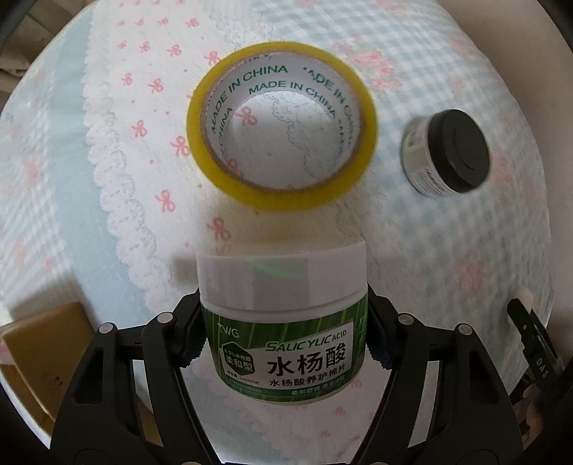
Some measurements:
small black-lidded cream jar (x, y) - (444, 156)
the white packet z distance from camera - no white packet visible
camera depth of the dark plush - no dark plush visible
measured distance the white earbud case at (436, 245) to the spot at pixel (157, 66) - not in this picture
